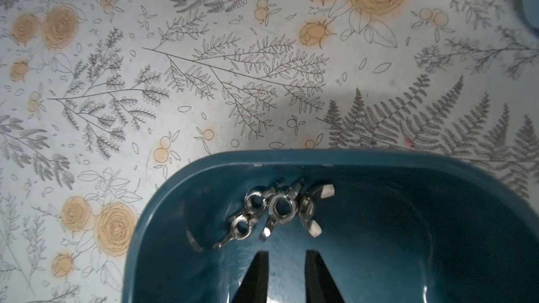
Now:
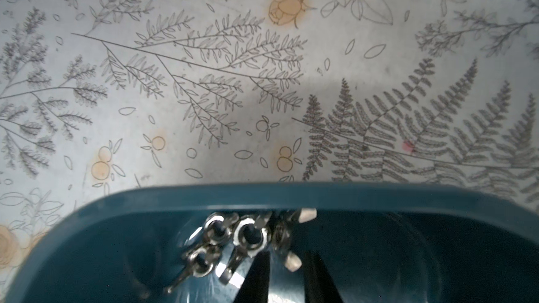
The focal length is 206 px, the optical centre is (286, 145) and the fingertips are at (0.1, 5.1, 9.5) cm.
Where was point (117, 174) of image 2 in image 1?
[174, 158]
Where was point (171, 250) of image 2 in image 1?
[216, 220]
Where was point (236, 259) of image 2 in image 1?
[271, 224]
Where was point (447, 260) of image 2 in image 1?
[437, 229]
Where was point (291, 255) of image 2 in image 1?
[314, 223]
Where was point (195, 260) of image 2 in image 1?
[236, 227]
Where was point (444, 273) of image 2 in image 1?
[434, 240]
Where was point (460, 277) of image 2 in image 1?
[446, 240]
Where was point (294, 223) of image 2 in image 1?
[317, 197]
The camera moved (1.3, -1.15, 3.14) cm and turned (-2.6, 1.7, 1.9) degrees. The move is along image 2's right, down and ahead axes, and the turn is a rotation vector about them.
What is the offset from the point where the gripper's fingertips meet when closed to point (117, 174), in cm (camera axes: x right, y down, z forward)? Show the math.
In image 1: (174, 158)
Lens distortion: small
With the camera's turn undone = (174, 158) rotated by (2.6, -1.7, -1.9) degrees = (167, 153)
Shift in x = 167 - 117 = 50 px
Pixels from centre = 167 - 286 = -119 px
Depth = (focal length * move right - pixels from centre * move ahead) / shift = (206 * 1.3 - (-119) * 3.14) / 50 = (267.8 - (-373.66)) / 50 = 641.46 / 50 = 12.8 cm
Right of the camera = (x - centre x) * depth / focal length = (117 - 286) * 12.8 / 206 = -10.5 cm
Down from the camera = (y - centre y) * depth / focal length = (174 - 145) * 12.8 / 206 = 1.8 cm
Offset = (right, down, depth) - fingertips = (-10.5, 1.8, 12.8) - (0.1, 5.1, 9.5) = (-10.6, -3.3, 3.3) cm
Between the fingers? no
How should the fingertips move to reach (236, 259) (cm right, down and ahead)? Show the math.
In image 1: (271, 224)
Lens distortion: small
With the camera's turn undone = (271, 224) rotated by (2.6, -1.7, -1.9) degrees = (268, 214)
Shift in y = 214 - 259 = -45 px
Pixels from centre = 214 - 145 = 69 px
Depth = (focal length * move down - pixels from centre * move ahead) / shift = (206 * (-1.15) - 69 * 3.14) / (-45) = (-236.9 - 216.66) / (-45) = -453.56 / (-45) = 10.1 cm
Right of the camera ≈ -2.4 cm
Down from the camera ≈ 5.2 cm
Offset = (right, down, depth) - fingertips = (-2.4, 5.2, 10.1) - (0.1, 5.1, 9.5) = (-2.5, 0.1, 0.6) cm
Between the fingers? maybe
